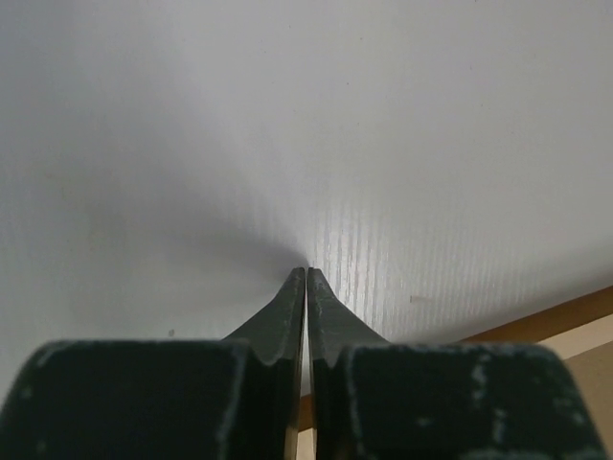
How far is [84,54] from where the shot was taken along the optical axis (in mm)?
113

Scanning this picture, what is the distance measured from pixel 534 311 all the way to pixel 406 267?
0.253 ft

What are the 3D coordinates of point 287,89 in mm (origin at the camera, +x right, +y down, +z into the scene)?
(-7, -50, 130)

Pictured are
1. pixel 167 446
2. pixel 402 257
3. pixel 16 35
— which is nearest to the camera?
pixel 167 446

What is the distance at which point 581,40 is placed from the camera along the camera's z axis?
6.10 inches

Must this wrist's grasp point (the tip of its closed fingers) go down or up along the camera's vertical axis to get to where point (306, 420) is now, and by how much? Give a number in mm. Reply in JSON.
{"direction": "down", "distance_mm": 60}

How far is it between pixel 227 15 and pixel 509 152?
12.4 centimetres

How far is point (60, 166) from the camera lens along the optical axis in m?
0.117

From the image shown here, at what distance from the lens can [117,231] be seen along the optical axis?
0.408 feet

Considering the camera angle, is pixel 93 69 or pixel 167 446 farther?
pixel 93 69

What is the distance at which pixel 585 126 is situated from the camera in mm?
164

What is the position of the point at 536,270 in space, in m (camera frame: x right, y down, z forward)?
(0.109, 0.019, 0.173)

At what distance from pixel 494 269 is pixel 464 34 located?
10.0cm

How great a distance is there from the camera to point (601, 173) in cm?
17.2

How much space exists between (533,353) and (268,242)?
0.364 feet

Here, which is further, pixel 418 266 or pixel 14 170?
pixel 418 266

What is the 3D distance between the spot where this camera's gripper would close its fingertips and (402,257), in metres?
0.042

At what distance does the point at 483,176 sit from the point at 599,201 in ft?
0.227

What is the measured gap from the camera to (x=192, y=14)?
0.390 ft

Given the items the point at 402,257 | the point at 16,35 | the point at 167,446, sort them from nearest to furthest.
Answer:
the point at 167,446
the point at 16,35
the point at 402,257

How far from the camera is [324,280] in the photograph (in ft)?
0.426

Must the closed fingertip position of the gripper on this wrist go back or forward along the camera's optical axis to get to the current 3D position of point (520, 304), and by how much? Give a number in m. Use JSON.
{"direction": "forward", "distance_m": 0.025}

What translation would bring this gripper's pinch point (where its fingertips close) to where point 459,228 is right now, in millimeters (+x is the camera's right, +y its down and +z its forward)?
(67, -19, 9)

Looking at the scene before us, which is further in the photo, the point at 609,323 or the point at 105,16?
the point at 609,323

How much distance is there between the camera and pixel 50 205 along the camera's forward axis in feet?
0.387

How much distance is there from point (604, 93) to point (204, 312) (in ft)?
0.643

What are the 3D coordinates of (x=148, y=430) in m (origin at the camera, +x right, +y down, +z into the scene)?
(-0.012, 0.016, 0.029)
